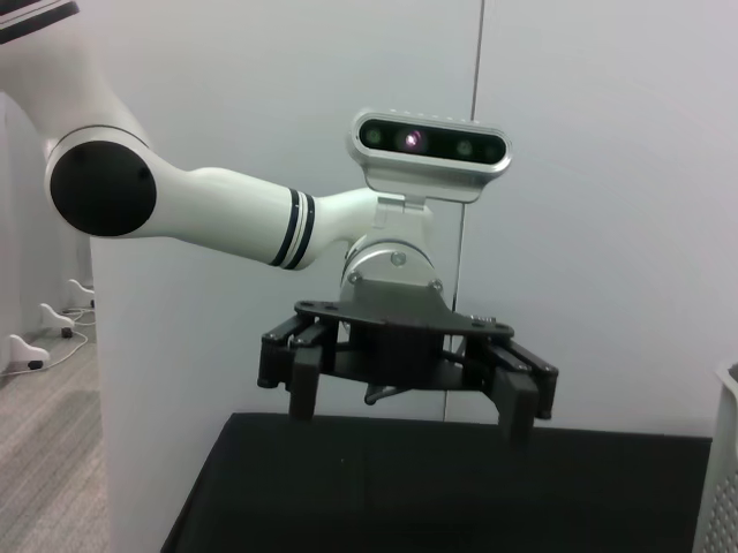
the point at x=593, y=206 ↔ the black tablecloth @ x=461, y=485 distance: 35.1 cm
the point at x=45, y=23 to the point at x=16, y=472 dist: 169.8 cm
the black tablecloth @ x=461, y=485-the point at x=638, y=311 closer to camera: The black tablecloth @ x=461, y=485
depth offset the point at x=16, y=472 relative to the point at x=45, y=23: 139.2 cm
